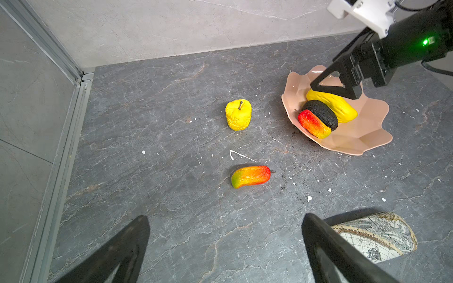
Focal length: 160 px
Q1. Between the bumpy yellow fruit at (238,109) and the black oval fruit at (320,109), which has the larger pixel column number, counting from the image's left edge: the black oval fruit at (320,109) or the bumpy yellow fruit at (238,109)?
Options: the black oval fruit | the bumpy yellow fruit
A1. the black oval fruit

Q2. If the image is cropped to the columns between its right edge and the black oval fruit at (320,109)'s center, is the bumpy yellow fruit at (238,109)'s center inside the crop?
Options: yes | no
A2. no

Q3. If the left and right halves of the photo were swapped, would the part of the bowl at (361,135) end up in the left half?
Options: no | yes
A3. yes

